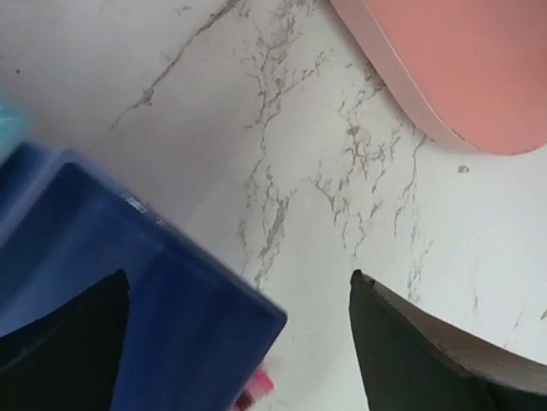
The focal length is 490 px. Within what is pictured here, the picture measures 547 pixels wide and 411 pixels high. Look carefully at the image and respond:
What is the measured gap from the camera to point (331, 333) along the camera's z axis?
0.766ft

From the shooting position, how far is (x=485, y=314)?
0.30 m

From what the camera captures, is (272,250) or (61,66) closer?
(61,66)

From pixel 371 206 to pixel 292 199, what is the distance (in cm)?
4.7

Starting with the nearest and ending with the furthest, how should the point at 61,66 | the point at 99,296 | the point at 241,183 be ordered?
the point at 99,296, the point at 61,66, the point at 241,183

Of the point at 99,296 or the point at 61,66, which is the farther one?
the point at 61,66

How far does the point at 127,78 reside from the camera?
0.546ft

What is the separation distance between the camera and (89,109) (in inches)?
6.33

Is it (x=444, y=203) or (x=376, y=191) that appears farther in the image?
(x=444, y=203)

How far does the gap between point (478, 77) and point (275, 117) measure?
9.4 cm

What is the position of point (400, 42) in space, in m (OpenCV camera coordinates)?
(0.049, -0.063, 0.194)

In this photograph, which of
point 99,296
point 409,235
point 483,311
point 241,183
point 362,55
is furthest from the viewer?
point 483,311

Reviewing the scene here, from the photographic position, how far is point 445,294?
27.6 cm

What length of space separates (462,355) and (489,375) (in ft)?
0.04

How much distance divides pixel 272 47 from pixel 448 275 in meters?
0.16

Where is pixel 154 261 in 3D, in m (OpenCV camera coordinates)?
(-0.041, 0.019, 0.165)

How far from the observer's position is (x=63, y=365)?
0.09m

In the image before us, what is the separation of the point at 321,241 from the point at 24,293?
0.13 metres

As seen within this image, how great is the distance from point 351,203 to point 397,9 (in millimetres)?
84

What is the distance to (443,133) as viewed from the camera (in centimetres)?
22.1

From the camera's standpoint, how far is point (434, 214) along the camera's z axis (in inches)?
10.31

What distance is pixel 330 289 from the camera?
229 millimetres

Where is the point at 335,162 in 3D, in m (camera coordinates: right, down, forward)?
(0.028, -0.019, 0.221)
